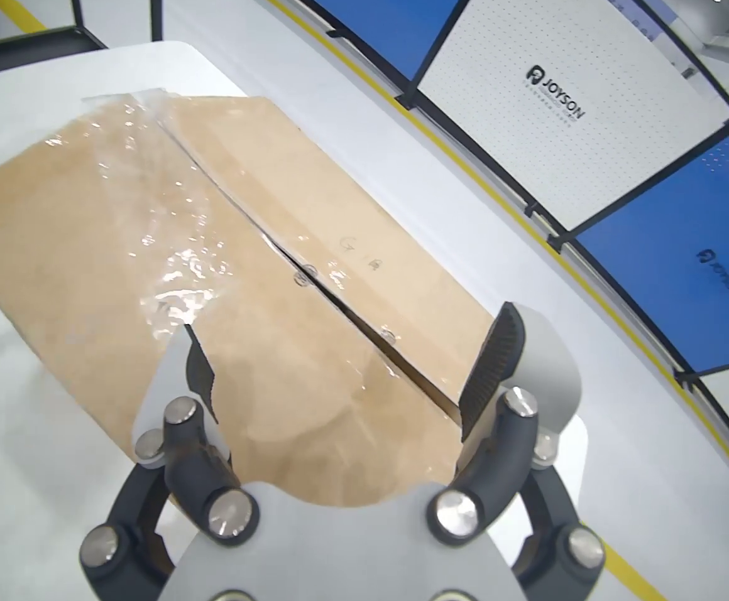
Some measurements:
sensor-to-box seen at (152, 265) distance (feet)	0.5
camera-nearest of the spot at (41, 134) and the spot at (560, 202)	spot at (41, 134)
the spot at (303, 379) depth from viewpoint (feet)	0.5
